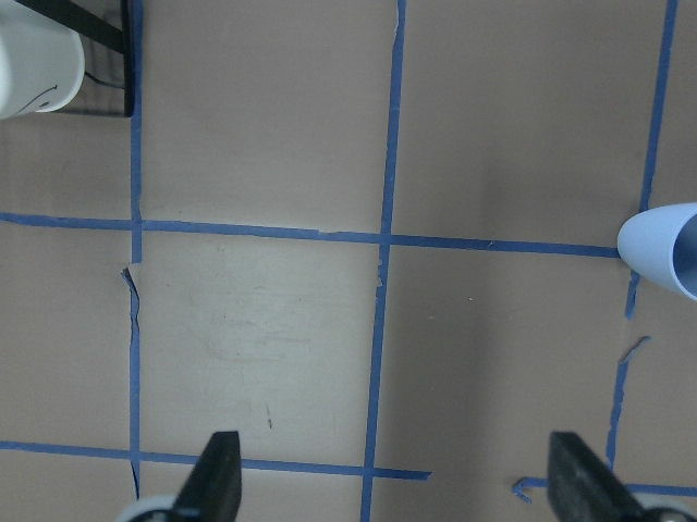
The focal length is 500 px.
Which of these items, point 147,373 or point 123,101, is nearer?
point 123,101

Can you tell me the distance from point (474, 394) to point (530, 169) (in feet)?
0.74

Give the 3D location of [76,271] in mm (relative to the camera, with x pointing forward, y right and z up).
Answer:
(494, -269, -8)

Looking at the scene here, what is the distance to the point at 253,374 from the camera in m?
0.50

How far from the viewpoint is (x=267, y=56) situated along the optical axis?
1.523 ft

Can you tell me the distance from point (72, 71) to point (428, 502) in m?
0.51

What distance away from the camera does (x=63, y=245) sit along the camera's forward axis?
49.1 centimetres

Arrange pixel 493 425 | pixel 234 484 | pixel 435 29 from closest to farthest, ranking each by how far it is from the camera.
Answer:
pixel 234 484 < pixel 435 29 < pixel 493 425

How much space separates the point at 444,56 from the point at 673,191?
0.816 feet

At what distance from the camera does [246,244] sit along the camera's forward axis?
0.49 meters

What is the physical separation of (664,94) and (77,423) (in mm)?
652

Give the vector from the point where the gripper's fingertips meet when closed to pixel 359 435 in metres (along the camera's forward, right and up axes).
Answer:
(0.349, -0.004, -0.117)

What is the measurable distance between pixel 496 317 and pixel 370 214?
0.16m

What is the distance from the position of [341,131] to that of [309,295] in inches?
6.28

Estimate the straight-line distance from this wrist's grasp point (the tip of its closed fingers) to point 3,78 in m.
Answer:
0.33

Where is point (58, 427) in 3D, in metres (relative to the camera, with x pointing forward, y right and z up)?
(0.516, -0.300, -0.169)

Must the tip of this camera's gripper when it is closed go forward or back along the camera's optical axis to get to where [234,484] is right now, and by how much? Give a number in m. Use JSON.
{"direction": "back", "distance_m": 0.020}

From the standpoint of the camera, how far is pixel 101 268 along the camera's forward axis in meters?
0.49

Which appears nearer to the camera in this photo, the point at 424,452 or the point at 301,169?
the point at 301,169

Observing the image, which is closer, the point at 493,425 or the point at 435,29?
the point at 435,29

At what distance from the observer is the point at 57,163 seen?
48.1cm

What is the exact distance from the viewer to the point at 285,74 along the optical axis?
1.529ft

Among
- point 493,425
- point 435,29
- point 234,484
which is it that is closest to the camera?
point 234,484

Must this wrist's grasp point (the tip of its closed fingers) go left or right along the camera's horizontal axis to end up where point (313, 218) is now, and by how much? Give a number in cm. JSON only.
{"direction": "left", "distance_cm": 4.9}

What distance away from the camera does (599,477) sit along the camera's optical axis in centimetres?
11.8

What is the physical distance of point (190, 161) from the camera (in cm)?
47.8

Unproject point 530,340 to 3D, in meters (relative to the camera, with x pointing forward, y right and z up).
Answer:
(0.493, 0.175, -0.076)
